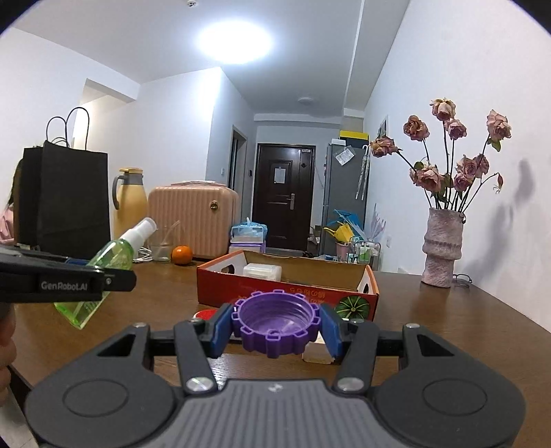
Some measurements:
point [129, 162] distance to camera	3.07 meters
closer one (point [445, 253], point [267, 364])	Point [267, 364]
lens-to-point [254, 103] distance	4.11 meters
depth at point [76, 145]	3.21 meters
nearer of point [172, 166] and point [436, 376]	Point [436, 376]
